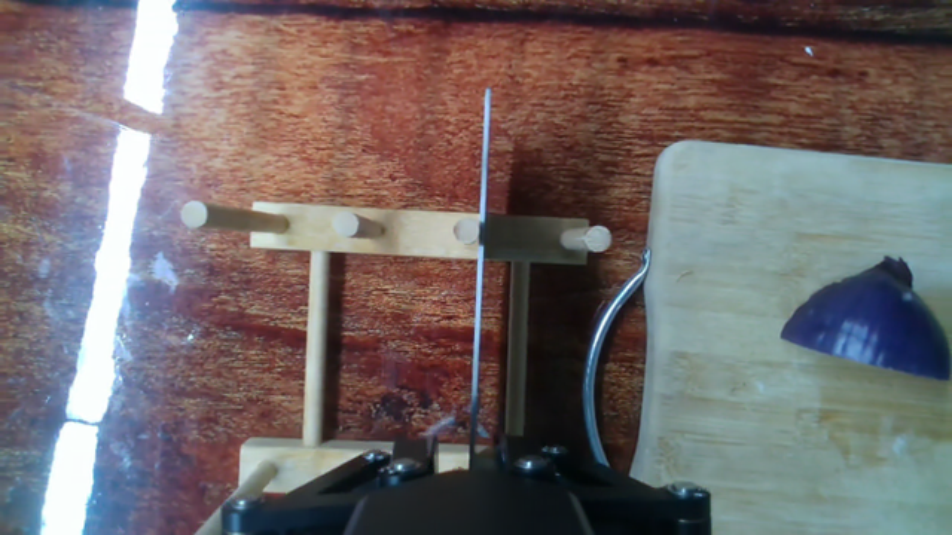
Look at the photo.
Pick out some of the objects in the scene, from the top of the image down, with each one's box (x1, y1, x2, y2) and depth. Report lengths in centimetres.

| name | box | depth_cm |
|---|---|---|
| wooden cutting board | [631, 141, 952, 535] | 31.2 |
| wooden rack | [181, 201, 611, 492] | 30.4 |
| purple onion piece | [781, 257, 951, 380] | 29.0 |

